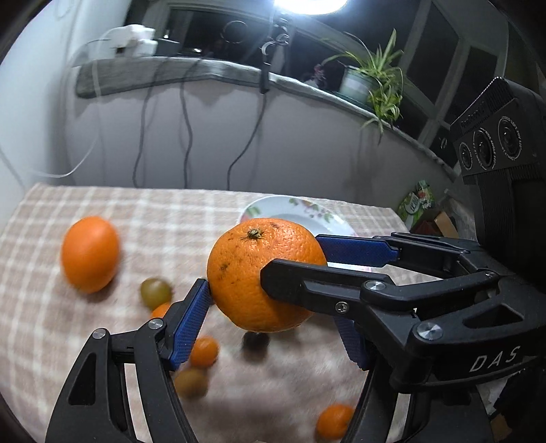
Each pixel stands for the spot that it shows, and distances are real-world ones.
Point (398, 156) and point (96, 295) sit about 84.4 cm from each other.
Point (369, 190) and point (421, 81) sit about 144.4 cm from each other.
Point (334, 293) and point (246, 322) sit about 5.5 cm from each other.
